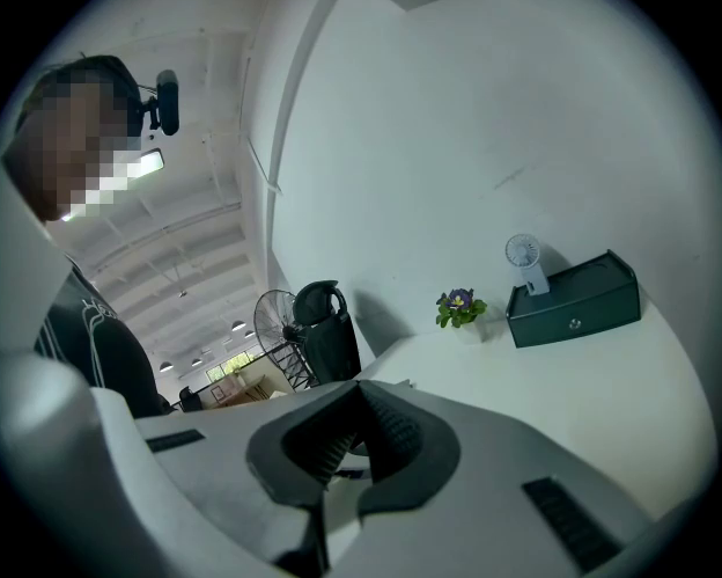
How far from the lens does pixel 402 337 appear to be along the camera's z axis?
0.752 m

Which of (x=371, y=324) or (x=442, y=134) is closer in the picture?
(x=442, y=134)

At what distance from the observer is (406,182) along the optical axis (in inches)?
17.73

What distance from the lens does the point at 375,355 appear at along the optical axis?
1020 mm

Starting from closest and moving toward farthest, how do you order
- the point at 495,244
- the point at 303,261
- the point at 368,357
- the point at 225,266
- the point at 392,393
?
the point at 392,393 → the point at 495,244 → the point at 368,357 → the point at 303,261 → the point at 225,266

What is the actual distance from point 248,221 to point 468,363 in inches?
120.74

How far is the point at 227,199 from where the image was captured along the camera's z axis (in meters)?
2.112

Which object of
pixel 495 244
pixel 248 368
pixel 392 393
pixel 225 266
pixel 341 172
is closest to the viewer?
pixel 392 393

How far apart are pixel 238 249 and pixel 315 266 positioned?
3.375 meters

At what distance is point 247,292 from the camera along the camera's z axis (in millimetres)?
4496

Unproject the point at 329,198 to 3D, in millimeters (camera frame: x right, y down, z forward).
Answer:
(-149, -423, 758)

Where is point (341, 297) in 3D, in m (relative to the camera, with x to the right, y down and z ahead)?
(-0.084, 0.036, 0.765)

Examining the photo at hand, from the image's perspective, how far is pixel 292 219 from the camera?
1185mm

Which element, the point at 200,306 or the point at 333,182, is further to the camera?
the point at 200,306

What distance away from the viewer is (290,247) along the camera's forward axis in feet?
4.697

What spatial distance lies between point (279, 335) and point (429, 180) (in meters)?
1.421

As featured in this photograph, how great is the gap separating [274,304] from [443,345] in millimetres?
1281

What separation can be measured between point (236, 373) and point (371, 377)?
2.538 meters

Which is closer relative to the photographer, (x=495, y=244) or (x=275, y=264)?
(x=495, y=244)

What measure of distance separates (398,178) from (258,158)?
138.8cm

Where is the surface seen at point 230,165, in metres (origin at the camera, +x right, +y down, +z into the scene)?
(-1.761, -1.676, 1.744)

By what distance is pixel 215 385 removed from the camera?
1924mm

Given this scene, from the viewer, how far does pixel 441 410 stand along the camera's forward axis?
0.065m
